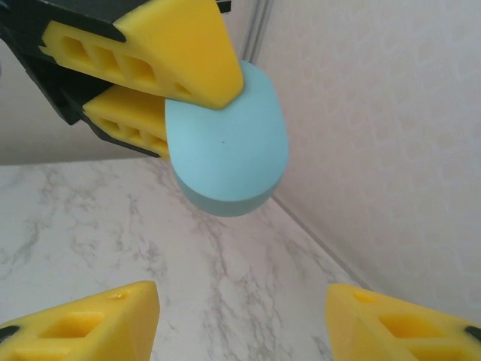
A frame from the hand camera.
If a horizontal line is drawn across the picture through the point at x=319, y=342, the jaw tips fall above it.
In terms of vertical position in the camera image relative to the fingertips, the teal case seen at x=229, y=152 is further up.
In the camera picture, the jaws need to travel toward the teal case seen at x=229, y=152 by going up.
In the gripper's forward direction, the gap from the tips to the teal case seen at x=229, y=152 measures 21 millimetres.
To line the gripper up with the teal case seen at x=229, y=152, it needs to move 4 millimetres to the left.
